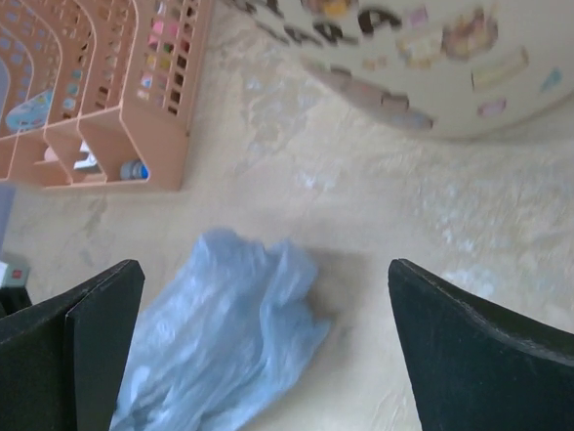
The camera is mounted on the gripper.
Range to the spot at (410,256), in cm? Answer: The camera is 30.3 cm from the spot at (410,256).
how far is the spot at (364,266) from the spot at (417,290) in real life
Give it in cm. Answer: Estimated: 20.0 cm.
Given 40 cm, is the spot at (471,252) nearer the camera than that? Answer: yes
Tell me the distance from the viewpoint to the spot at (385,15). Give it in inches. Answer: Its depth is about 6.4 in.
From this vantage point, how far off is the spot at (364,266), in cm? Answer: That's 32.2 cm.
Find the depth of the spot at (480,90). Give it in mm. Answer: Looks like 223 mm.
